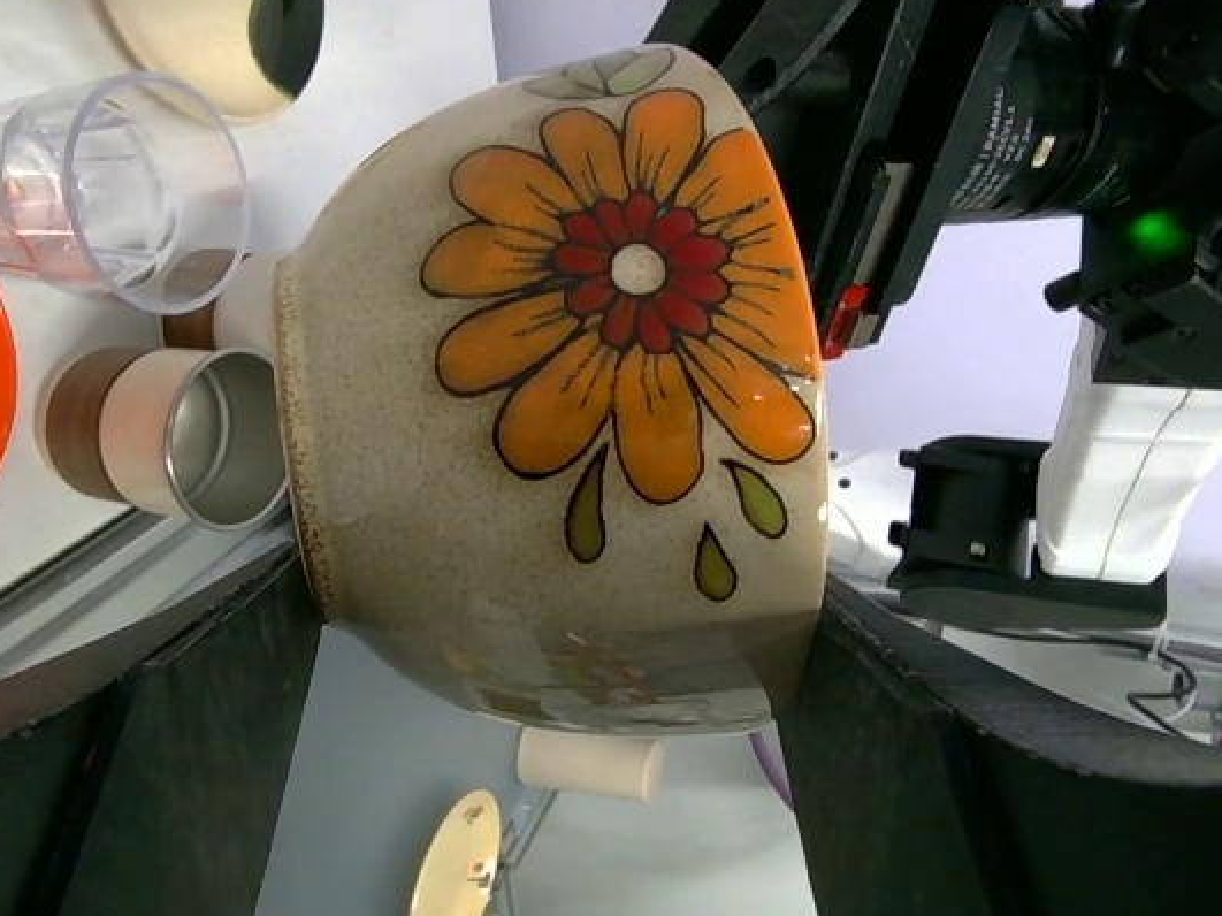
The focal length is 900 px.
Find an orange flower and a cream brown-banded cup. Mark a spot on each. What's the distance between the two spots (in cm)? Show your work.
Orange flower: at (631, 249), depth ≈ 10.7 cm
Cream brown-banded cup: at (166, 433), depth ≈ 34.7 cm
Difference across the image ≈ 16.5 cm
Depth difference = 34.7 - 10.7 = 24.0 cm
Straight-line distance = √(difference across the image² + depth difference²) = √(16.5² + 24.0²) = 29.1 cm
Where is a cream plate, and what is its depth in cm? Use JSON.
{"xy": [456, 873], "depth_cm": 77.5}
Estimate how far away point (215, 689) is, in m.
0.106
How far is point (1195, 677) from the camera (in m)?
0.731
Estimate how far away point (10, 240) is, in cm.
31.4
